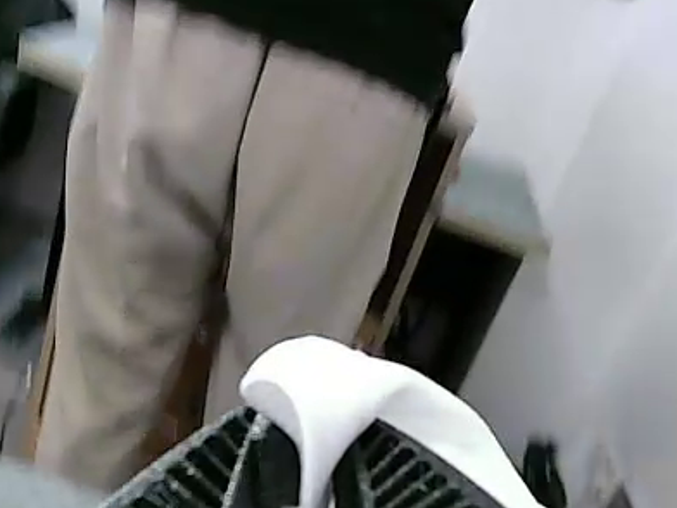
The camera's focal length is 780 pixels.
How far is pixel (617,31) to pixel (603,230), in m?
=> 0.360 metres
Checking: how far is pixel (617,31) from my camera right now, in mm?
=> 1446 millimetres
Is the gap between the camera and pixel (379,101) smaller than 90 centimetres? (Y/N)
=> Y
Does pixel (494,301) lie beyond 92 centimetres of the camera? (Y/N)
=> Y
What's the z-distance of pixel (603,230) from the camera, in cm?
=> 147.7 centimetres
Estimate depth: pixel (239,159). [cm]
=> 74.1 centimetres
